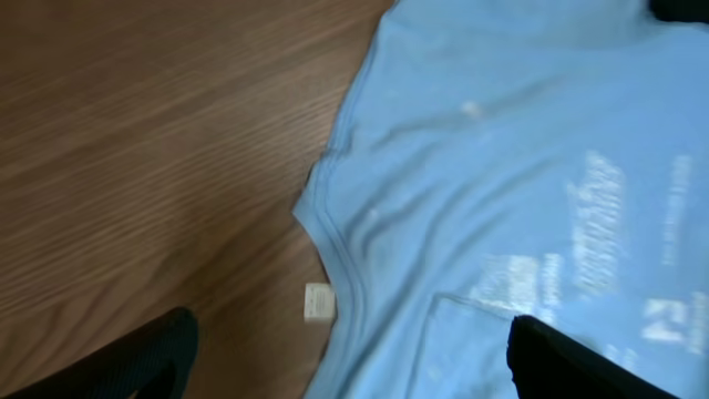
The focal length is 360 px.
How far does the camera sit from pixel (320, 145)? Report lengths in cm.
27 cm.

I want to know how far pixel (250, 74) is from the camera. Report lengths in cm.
26 cm.

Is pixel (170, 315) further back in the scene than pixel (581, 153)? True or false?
False.

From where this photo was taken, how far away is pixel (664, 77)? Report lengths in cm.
32 cm.

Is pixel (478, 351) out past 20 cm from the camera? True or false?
True.

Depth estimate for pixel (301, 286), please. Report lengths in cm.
27 cm.

